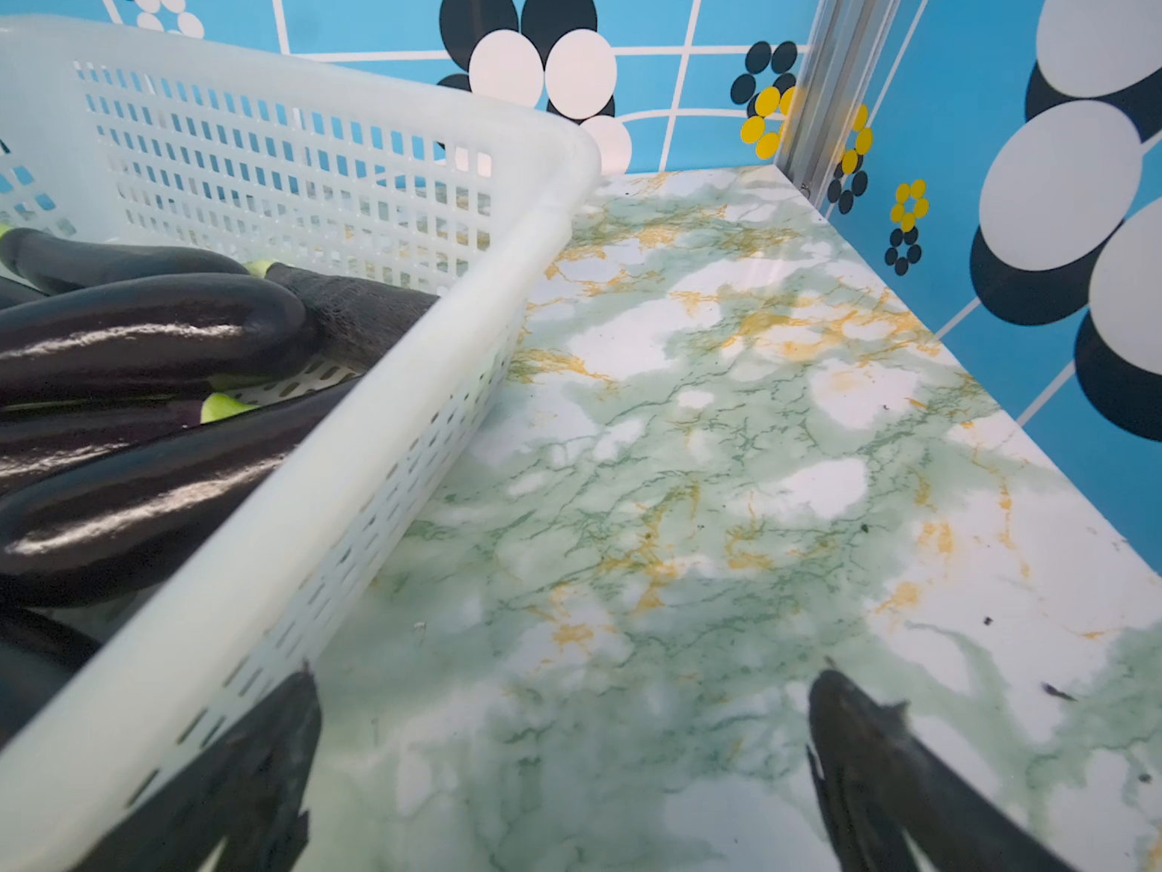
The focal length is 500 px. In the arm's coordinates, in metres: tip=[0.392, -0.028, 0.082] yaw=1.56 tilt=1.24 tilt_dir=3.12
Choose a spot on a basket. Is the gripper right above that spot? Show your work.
Basket: at (349, 455)
Going straight down, the gripper lands at: (547, 781)
Error right in the picture ≈ -0.036 m
Error up in the picture ≈ 0.024 m
Picture right, in the arm's axes = (cos(yaw), sin(yaw)) = (cos(1.56), sin(1.56)) = (0.011, 1.000)
Picture up, in the arm's axes = (-sin(yaw), cos(yaw)) = (-1.000, 0.011)
Move = error right × picture right + error up × picture up = -0.036 × (0.011, 1.000) + 0.024 × (-1.000, 0.011) = (-0.024, -0.036) m
New position = tip + move = (0.392, -0.028) + (-0.024, -0.036) = (0.368, -0.064) m
Distance to move = √((-0.024)² + (-0.036)²) = 0.043 m
Lined up (within 0.02 m)? 0.043 ≥ 0.02, so no
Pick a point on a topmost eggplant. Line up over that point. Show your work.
Topmost eggplant: at (76, 346)
Going straight down, the gripper lands at: (547, 781)
Error right in the picture ≈ -0.155 m
Error up in the picture ≈ 0.094 m
Picture right, in the arm's axes = (cos(yaw), sin(yaw)) = (cos(1.56), sin(1.56)) = (0.011, 1.000)
Picture up, in the arm's axes = (-sin(yaw), cos(yaw)) = (-1.000, 0.011)
Move = error right × picture right + error up × picture up = -0.155 × (0.011, 1.000) + 0.094 × (-1.000, 0.011) = (-0.096, -0.154) m
New position = tip + move = (0.392, -0.028) + (-0.096, -0.154) = (0.296, -0.182) m
Distance to move = √((-0.096)² + (-0.154)²) = 0.181 m
Lined up before moving (within 0.02 m)? 0.181 ≥ 0.02, so no
